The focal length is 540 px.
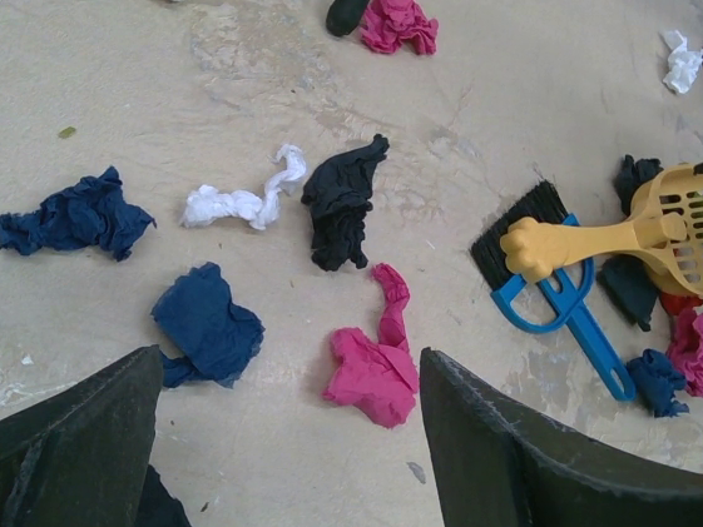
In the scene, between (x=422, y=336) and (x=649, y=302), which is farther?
(x=649, y=302)

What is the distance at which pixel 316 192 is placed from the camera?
27.9 cm

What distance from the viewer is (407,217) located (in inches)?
12.80

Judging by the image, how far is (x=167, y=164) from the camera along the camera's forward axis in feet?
0.833

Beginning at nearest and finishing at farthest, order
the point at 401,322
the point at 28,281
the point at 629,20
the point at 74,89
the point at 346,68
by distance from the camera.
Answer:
the point at 28,281 < the point at 74,89 < the point at 401,322 < the point at 346,68 < the point at 629,20

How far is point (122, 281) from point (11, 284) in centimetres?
4.2

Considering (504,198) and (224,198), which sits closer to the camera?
(224,198)

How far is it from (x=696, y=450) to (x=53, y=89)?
1.581ft

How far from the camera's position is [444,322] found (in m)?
0.318

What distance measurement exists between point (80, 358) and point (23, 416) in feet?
0.429

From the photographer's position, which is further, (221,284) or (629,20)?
(629,20)

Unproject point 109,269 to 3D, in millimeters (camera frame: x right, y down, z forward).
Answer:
(-105, 3, 227)

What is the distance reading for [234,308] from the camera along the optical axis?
23.6 cm

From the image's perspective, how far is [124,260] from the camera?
0.231 m

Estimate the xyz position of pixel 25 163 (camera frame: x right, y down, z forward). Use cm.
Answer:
(-13.9, -4.3, 22.1)

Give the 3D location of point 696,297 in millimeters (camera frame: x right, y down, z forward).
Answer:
(263, 26, 424)

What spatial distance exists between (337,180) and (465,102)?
0.140m

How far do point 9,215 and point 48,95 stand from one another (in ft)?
0.210

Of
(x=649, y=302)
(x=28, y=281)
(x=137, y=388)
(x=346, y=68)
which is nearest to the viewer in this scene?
(x=137, y=388)

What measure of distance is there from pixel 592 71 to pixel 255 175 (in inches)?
13.91

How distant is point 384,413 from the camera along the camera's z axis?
0.876 ft

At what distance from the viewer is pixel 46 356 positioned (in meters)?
0.206

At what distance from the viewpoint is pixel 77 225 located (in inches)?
8.28
